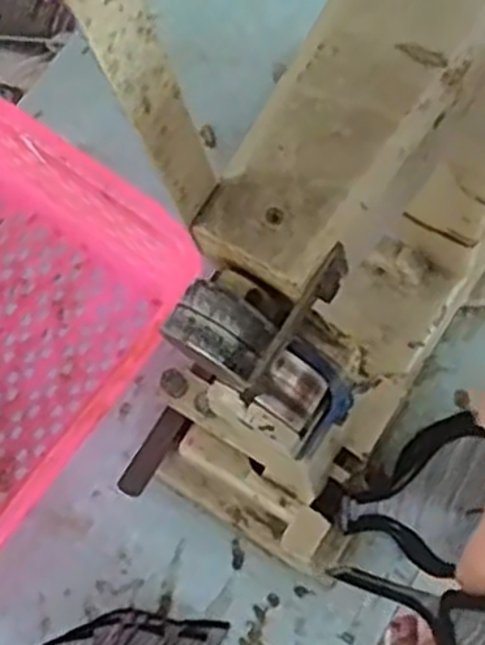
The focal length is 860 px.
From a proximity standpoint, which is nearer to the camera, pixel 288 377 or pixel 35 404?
pixel 288 377

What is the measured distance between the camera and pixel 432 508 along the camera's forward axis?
61.9cm

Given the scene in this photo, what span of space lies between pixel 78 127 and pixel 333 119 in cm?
50.3

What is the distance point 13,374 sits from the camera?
71.4 cm

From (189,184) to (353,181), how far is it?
0.193 ft

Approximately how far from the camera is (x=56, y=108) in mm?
780

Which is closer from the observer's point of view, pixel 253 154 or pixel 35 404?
pixel 253 154

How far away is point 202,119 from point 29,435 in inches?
12.24

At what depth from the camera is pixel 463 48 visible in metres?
0.308

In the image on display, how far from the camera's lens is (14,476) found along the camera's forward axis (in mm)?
694

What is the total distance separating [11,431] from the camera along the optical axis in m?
0.701

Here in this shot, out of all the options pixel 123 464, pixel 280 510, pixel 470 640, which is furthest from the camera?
pixel 123 464

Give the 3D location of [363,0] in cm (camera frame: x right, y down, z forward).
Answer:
(4.5, -12.1, 31.8)

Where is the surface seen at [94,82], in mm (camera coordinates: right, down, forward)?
(-130, -212, 765)

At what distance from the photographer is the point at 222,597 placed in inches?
25.73

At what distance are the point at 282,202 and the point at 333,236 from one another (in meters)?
0.021

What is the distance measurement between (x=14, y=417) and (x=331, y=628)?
295 mm

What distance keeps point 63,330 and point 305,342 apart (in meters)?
0.422

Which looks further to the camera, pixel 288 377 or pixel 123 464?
pixel 123 464

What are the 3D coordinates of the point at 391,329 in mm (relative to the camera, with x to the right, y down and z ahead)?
(113, 5, 647)

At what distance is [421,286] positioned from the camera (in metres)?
0.648

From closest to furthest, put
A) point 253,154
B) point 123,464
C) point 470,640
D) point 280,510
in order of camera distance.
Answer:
point 470,640
point 253,154
point 280,510
point 123,464

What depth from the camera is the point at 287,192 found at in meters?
0.298
